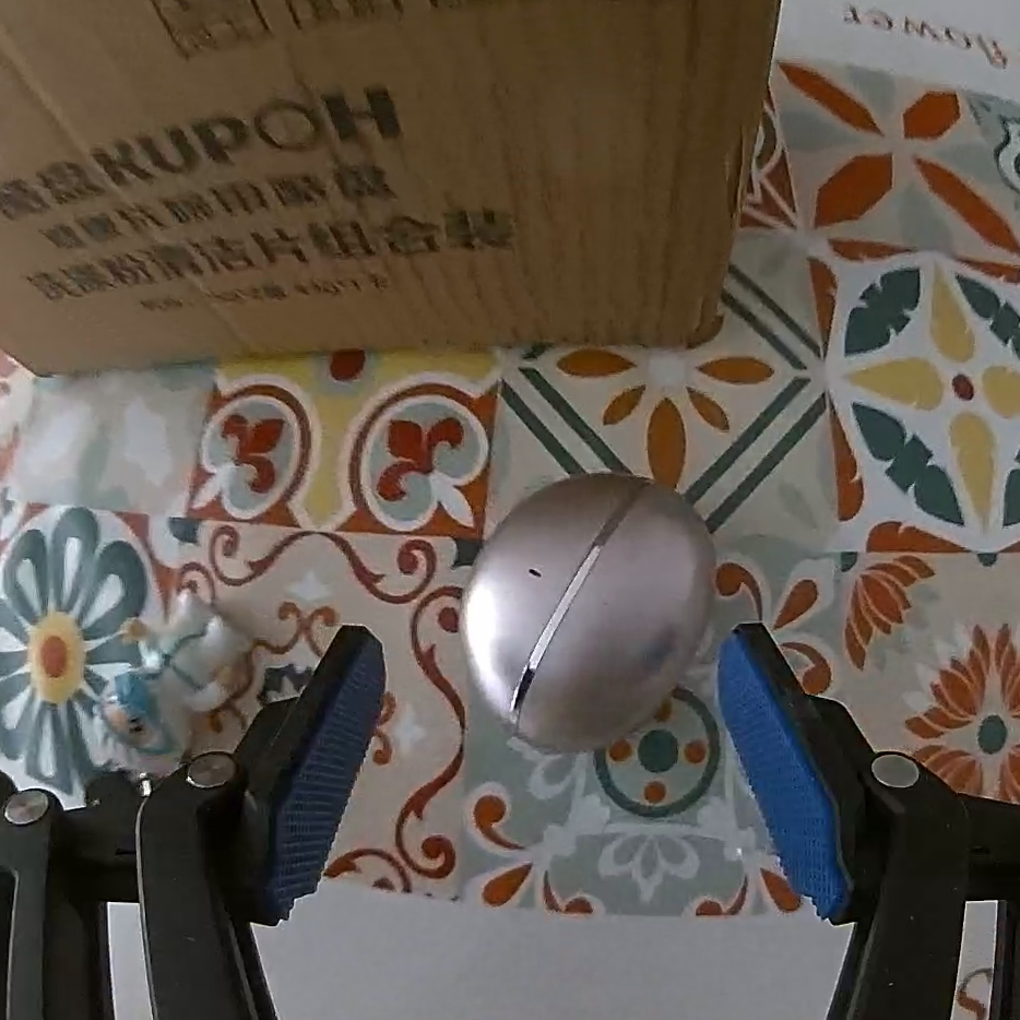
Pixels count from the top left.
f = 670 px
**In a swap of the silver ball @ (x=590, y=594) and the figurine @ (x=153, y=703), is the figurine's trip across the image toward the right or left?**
right

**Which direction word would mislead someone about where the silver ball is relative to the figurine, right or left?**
left

